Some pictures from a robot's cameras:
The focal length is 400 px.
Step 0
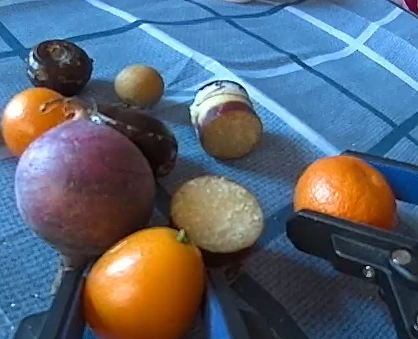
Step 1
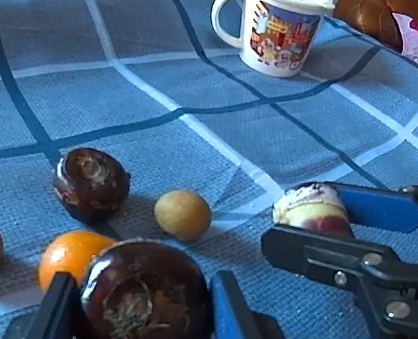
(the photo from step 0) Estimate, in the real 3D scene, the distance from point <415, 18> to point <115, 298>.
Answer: 45.9cm
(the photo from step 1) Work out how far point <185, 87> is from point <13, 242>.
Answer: 22.0cm
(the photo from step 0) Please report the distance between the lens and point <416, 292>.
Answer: 10.9cm
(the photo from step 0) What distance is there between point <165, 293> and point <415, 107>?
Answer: 32.4cm
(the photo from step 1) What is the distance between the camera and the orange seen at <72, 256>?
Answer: 13.9cm
